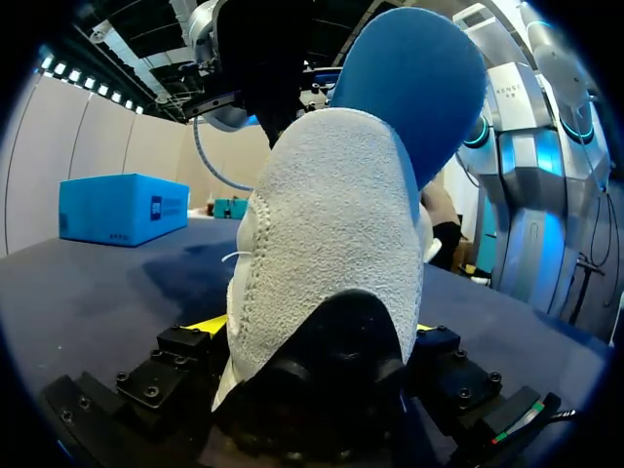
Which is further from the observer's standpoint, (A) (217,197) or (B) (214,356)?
(A) (217,197)

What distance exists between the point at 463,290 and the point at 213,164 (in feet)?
8.60

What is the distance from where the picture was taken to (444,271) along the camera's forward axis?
0.38m

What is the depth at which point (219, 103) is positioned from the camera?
0.11 metres

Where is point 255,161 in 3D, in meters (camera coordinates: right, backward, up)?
(-0.634, -2.222, 0.901)

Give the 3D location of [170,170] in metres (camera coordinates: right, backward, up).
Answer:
(-1.810, -2.106, 0.887)

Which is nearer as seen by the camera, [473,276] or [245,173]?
[473,276]

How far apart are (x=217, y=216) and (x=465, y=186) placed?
9.956ft

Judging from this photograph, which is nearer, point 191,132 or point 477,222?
point 477,222

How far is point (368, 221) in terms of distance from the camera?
61mm

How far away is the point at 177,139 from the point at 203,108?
2859mm

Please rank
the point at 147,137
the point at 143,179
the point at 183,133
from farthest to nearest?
the point at 183,133
the point at 147,137
the point at 143,179

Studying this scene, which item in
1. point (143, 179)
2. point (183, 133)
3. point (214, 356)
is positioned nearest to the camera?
point (214, 356)

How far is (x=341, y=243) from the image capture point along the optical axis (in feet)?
0.19

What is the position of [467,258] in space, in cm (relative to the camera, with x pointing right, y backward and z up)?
(198.7, -205.0, -25.3)

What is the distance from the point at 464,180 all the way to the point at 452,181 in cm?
24.6

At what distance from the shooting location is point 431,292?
0.26 metres

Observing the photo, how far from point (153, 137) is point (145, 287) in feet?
8.77

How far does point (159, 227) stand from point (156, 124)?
244.3cm

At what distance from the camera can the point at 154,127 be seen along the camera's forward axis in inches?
67.02

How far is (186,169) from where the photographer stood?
86.80 inches

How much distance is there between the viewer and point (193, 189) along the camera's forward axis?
2.25 meters

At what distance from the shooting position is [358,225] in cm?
6.0
